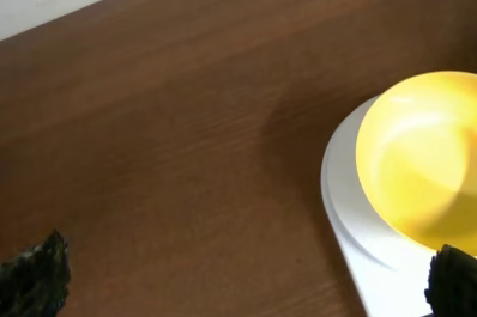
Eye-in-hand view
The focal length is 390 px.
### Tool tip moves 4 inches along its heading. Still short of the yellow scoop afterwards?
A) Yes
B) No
A

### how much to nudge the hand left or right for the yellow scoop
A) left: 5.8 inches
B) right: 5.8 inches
B

